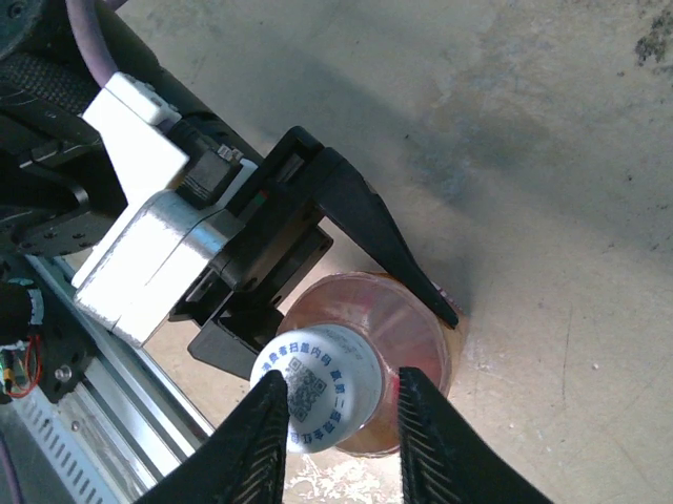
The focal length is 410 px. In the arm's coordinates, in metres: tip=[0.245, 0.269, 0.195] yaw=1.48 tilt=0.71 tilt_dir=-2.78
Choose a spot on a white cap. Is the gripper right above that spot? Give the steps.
White cap: at (315, 391)
Spot straight below the gripper: (343, 389)
Offset right in the image ≈ -0.007 m
Offset up in the image ≈ -0.002 m
Image right, in the arm's axes = (cos(yaw), sin(yaw)) = (cos(1.48), sin(1.48)) = (0.091, 0.996)
Image up, in the arm's axes = (-sin(yaw), cos(yaw)) = (-0.996, 0.091)
Move = offset right × image right + offset up × image up = -0.007 × (0.091, 0.996) + (-0.002) × (-0.996, 0.091) = (0.001, -0.007) m
Goal = tip + move = (0.245, 0.269) + (0.001, -0.007) = (0.246, 0.262) m
Distance to move = √(0.001² + (-0.007)²) = 0.007 m
Lined up (within 0.02 m)? 0.007 < 0.02, so yes
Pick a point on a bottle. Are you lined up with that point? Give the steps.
Bottle: at (415, 320)
Spot straight below the gripper: (343, 389)
Offset right in the image ≈ 0.007 m
Offset up in the image ≈ 0.015 m
Image right, in the arm's axes = (cos(yaw), sin(yaw)) = (cos(1.48), sin(1.48)) = (0.091, 0.996)
Image up, in the arm's axes = (-sin(yaw), cos(yaw)) = (-0.996, 0.091)
Move = offset right × image right + offset up × image up = 0.007 × (0.091, 0.996) + 0.015 × (-0.996, 0.091) = (-0.014, 0.008) m
Goal = tip + move = (0.245, 0.269) + (-0.014, 0.008) = (0.231, 0.277) m
Distance to move = √((-0.014)² + 0.008²) = 0.016 m
Lined up (within 0.02 m)? 0.016 < 0.02, so yes
